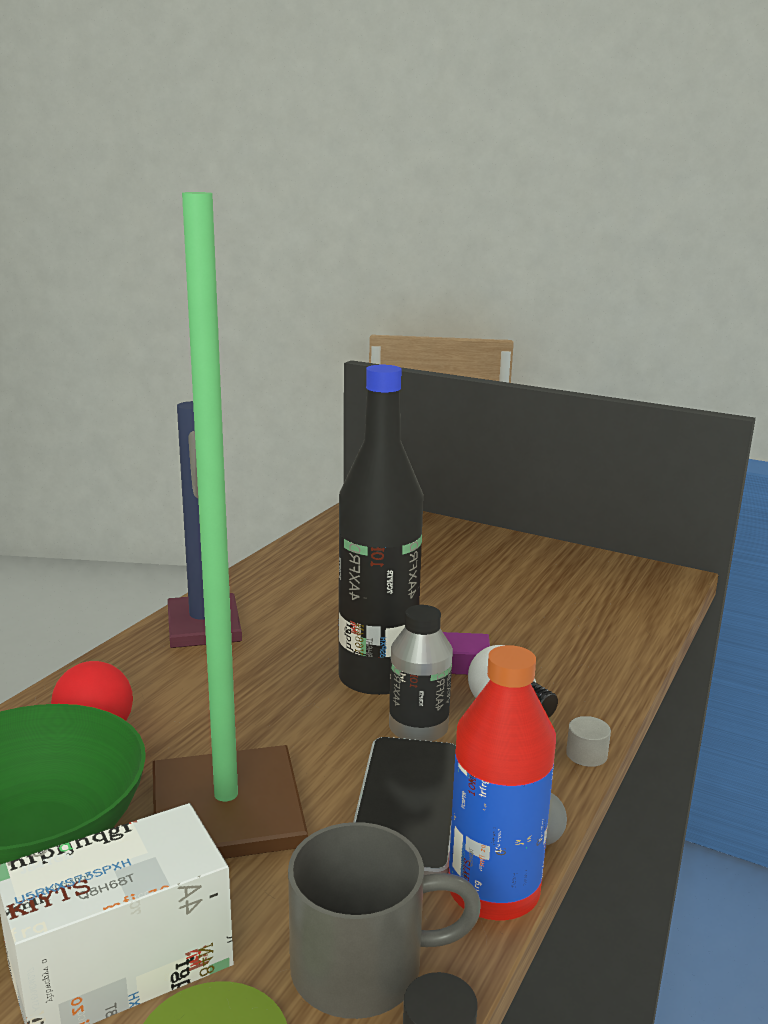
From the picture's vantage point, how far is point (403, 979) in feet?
1.895

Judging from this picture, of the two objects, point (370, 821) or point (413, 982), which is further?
point (370, 821)

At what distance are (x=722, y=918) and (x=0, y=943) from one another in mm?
1626

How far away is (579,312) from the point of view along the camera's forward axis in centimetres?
289.5

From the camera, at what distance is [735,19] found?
8.462 feet

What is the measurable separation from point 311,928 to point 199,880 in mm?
72

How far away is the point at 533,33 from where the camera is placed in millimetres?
2634

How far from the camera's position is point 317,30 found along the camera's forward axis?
2679 mm

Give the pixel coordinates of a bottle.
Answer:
(420, 677)

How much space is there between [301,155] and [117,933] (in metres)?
2.590

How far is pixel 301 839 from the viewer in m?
0.702

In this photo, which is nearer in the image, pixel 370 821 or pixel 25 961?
pixel 25 961

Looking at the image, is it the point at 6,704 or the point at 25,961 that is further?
the point at 6,704

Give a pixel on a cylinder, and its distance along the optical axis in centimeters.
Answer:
[588, 741], 79.6 centimeters

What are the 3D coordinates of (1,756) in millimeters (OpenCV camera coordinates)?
(-299, 191, 753)

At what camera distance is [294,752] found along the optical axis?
815 mm

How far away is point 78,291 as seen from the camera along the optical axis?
3.008 m

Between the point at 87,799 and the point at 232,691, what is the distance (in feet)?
0.505

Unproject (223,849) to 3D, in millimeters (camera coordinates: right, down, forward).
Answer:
(-115, 241, 690)
